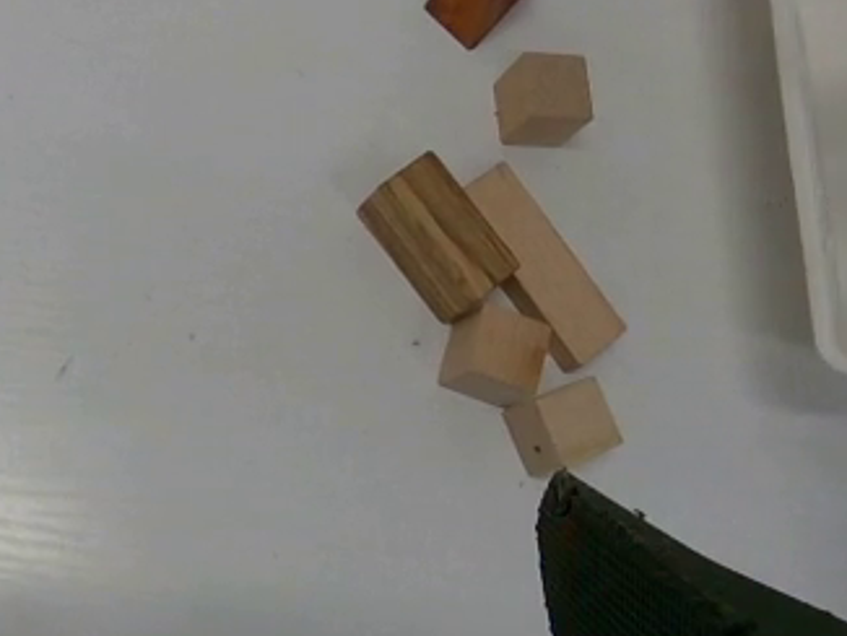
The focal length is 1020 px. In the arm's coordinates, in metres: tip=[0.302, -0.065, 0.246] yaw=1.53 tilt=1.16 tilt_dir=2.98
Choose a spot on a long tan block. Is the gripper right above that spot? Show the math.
Long tan block: at (549, 286)
Going straight down, the gripper lands at: (81, 579)
Gap right in the image ≈ 0.183 m
Gap up in the image ≈ 0.124 m
Image right, in the arm's axes = (cos(yaw), sin(yaw)) = (cos(1.53), sin(1.53)) = (0.041, 0.999)
Image up, in the arm's axes = (-sin(yaw), cos(yaw)) = (-0.999, 0.041)
Move = gap right × image right + gap up × image up = 0.183 × (0.041, 0.999) + 0.124 × (-0.999, 0.041) = (-0.116, 0.188) m
Goal = tip + move = (0.302, -0.065) + (-0.116, 0.188) = (0.186, 0.123) m
Length of the move = √((-0.116)² + 0.188²) = 0.221 m
Lined up (within 0.02 m)? 0.221 ≥ 0.02, so no
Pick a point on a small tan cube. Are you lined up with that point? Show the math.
Small tan cube: at (562, 429)
Going straight down, the gripper lands at: (81, 579)
Gap right in the image ≈ 0.178 m
Gap up in the image ≈ 0.060 m
Image right, in the arm's axes = (cos(yaw), sin(yaw)) = (cos(1.53), sin(1.53)) = (0.041, 0.999)
Image up, in the arm's axes = (-sin(yaw), cos(yaw)) = (-0.999, 0.041)
Move = gap right × image right + gap up × image up = 0.178 × (0.041, 0.999) + 0.060 × (-0.999, 0.041) = (-0.053, 0.180) m
Goal = tip + move = (0.302, -0.065) + (-0.053, 0.180) = (0.249, 0.115) m
Length of the move = √((-0.053)² + 0.180²) = 0.188 m
Lined up (within 0.02 m)? 0.188 ≥ 0.02, so no
